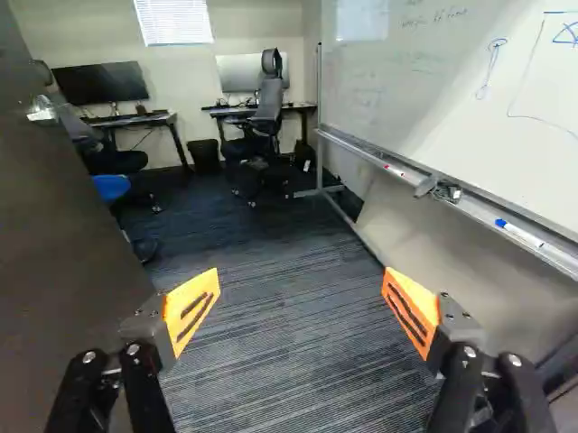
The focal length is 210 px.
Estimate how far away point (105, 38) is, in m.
2.117
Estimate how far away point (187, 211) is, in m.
2.070
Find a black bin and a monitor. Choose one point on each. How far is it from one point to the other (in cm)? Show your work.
Black bin: at (203, 151), depth ≈ 276.5 cm
Monitor: at (103, 83), depth ≈ 218.8 cm
Offset across the image ≈ 98.3 cm
Depth offset = 276.5 − 218.8 = 57.7 cm
Straight-line distance = √(offset across the image² + depth offset²) = √(98.3² + 57.7²) = 114.0 cm
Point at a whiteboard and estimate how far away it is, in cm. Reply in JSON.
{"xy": [462, 86], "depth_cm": 64.3}
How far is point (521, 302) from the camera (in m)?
0.690
